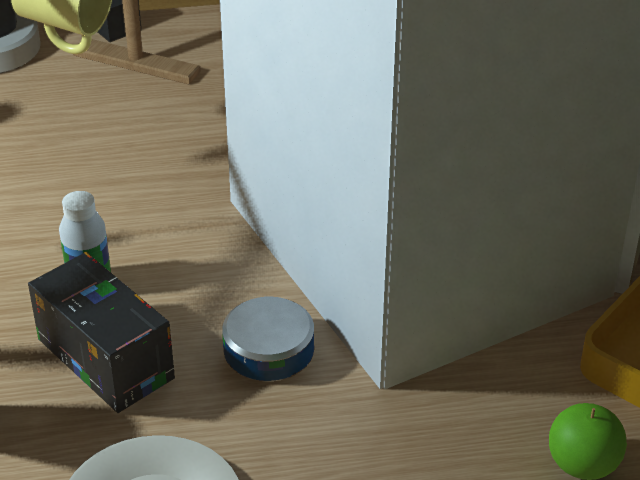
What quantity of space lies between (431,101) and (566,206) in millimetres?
224

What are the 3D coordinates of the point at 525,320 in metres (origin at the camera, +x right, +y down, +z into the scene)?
(0.195, 0.076, 1.279)

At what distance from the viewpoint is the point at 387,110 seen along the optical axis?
1.040 m

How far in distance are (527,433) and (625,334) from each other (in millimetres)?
162

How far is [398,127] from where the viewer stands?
3.424ft

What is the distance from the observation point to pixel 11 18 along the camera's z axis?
64.05 inches

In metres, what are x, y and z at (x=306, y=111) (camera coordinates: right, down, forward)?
(-0.012, -0.112, 1.182)

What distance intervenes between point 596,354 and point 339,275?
243mm

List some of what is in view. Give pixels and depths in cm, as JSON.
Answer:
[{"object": "can", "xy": [268, 339], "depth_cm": 123.2}]

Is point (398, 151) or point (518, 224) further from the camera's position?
point (518, 224)

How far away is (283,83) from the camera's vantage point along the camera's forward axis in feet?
3.965

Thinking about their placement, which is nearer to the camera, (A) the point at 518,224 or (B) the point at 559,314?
(A) the point at 518,224

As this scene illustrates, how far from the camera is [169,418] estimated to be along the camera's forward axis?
120.5 cm

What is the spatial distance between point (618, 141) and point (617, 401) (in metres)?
0.235

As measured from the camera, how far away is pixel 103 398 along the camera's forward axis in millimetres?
1219

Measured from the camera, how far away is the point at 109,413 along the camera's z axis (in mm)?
1210

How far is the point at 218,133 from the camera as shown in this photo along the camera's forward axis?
1.535m
